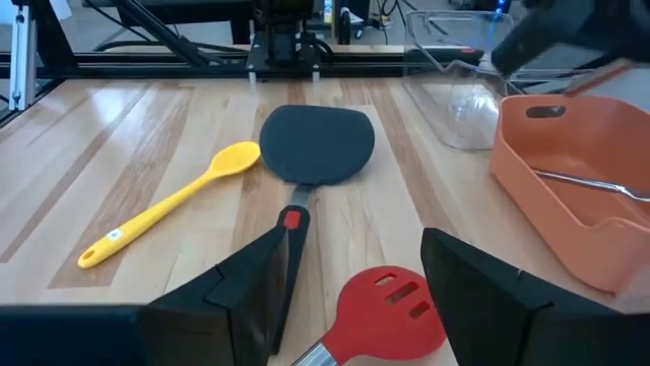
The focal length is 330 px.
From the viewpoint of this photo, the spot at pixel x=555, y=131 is 0.378 meters away.
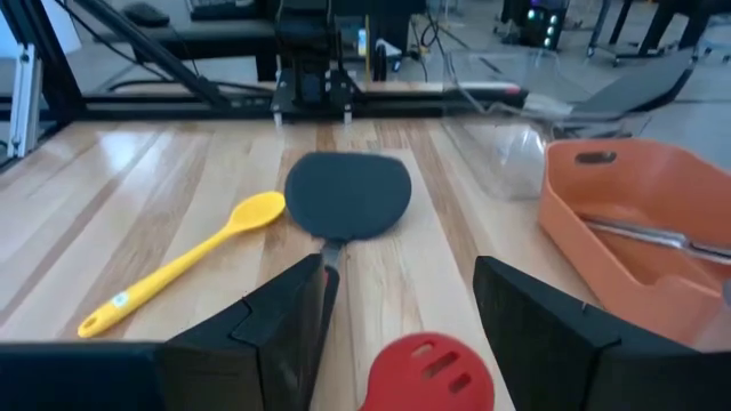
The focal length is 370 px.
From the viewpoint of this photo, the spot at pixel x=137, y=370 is 0.035 meters away.
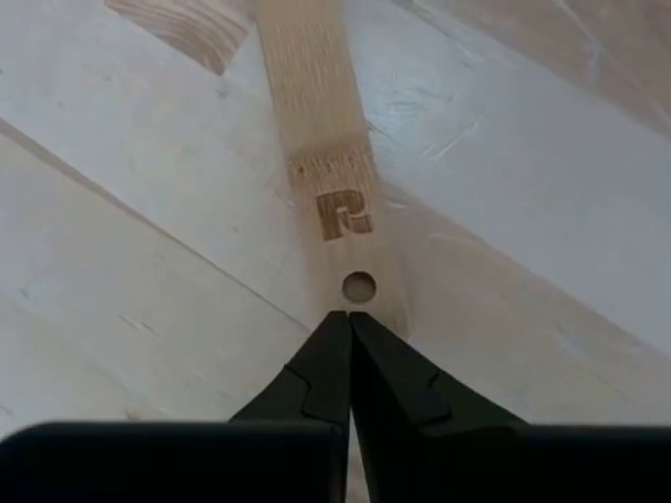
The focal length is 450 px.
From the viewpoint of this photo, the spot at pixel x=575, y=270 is 0.111 meters away.
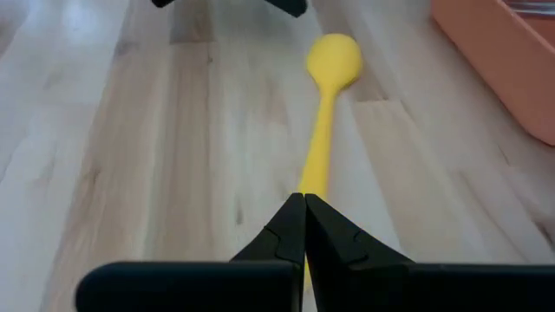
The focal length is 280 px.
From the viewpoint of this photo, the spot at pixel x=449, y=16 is 0.227 meters away.
